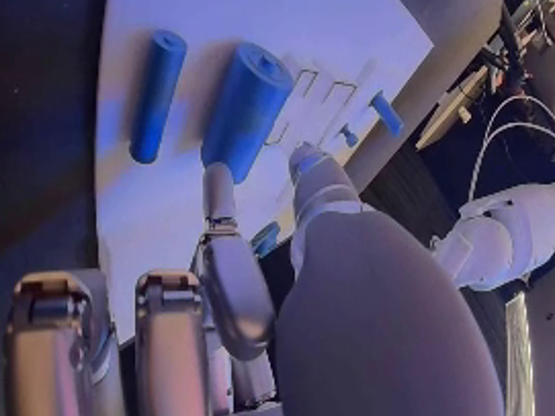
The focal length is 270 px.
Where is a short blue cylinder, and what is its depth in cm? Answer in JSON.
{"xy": [166, 52], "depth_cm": 8.8}
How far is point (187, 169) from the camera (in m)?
0.179
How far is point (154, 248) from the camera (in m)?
0.223
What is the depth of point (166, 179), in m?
0.170
